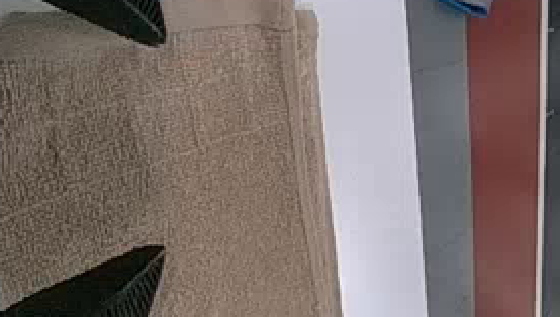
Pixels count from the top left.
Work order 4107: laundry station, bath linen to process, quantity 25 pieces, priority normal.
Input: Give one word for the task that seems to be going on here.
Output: Folding
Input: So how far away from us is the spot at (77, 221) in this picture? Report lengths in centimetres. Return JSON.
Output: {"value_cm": 20.3}
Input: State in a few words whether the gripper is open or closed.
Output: The gripper is open.
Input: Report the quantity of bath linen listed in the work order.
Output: The work order lists 25 pieces of bath linen.
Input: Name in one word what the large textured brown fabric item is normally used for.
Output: Drying
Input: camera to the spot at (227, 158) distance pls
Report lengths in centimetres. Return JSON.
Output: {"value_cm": 24.1}
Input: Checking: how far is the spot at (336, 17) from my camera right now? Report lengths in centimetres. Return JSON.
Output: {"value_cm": 27.2}
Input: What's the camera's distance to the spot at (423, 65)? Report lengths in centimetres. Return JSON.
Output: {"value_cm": 166.4}
